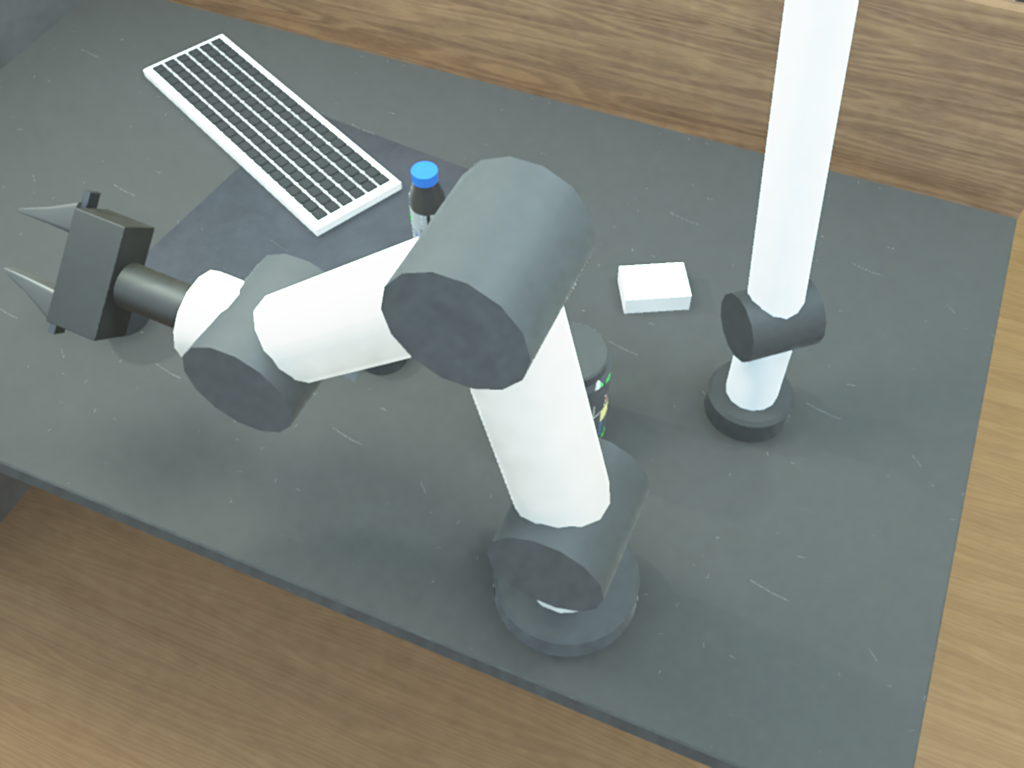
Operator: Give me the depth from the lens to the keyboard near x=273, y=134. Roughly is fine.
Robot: 135 centimetres
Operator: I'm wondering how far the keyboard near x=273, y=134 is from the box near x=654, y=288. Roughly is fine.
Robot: 56 centimetres
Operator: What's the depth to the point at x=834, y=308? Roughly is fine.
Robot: 118 centimetres
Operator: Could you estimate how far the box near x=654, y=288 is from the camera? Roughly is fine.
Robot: 116 centimetres
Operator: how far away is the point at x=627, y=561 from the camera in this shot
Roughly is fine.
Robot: 94 centimetres
